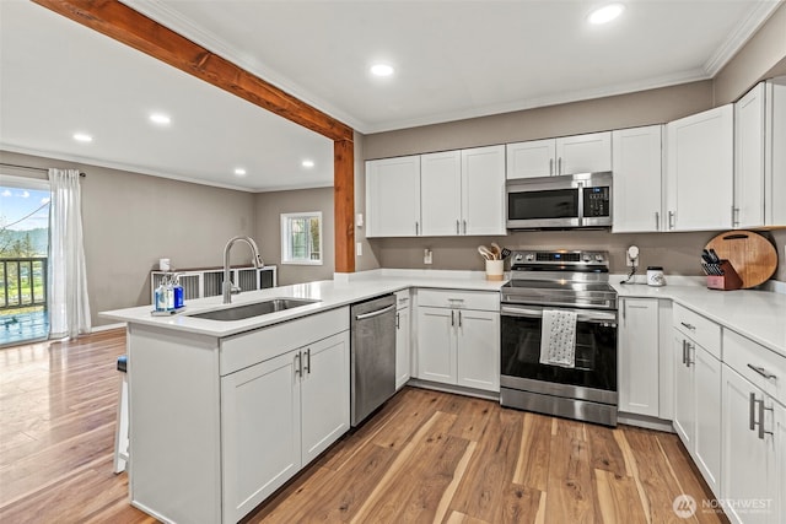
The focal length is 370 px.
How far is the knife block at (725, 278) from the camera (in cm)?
244.5
